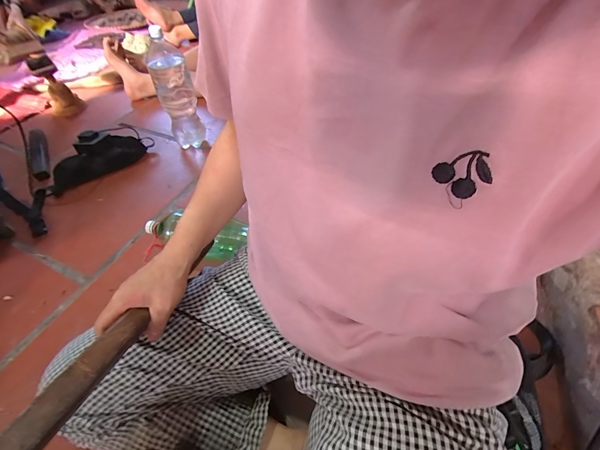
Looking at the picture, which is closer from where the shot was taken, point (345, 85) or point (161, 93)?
point (345, 85)

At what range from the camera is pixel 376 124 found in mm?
156

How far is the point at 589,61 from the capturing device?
96 millimetres

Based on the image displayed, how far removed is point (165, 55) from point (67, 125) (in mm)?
607

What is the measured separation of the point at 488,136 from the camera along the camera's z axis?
0.380 feet

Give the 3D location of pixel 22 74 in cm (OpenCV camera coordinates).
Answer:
(-150.5, -81.6, 155.7)

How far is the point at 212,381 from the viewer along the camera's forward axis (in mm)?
377

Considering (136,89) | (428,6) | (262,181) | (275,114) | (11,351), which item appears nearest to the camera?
(428,6)

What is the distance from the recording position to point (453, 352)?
0.865 ft

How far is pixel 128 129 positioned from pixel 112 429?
861mm

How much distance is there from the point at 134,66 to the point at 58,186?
0.769m

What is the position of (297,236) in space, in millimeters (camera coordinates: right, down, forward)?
(-2, 9, 236)

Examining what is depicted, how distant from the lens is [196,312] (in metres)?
0.380

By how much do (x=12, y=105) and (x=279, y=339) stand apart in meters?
1.522

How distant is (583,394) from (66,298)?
0.920 m

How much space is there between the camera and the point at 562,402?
0.445m

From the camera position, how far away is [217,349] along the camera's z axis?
0.374 m

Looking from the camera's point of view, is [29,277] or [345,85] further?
[29,277]

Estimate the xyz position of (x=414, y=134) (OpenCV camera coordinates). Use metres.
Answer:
(0.057, -0.045, 0.144)

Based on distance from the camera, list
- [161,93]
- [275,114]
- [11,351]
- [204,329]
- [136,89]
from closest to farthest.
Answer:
[275,114] < [204,329] < [11,351] < [161,93] < [136,89]

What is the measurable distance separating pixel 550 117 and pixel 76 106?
1574mm

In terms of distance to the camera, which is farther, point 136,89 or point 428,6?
point 136,89

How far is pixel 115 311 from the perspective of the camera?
334 mm
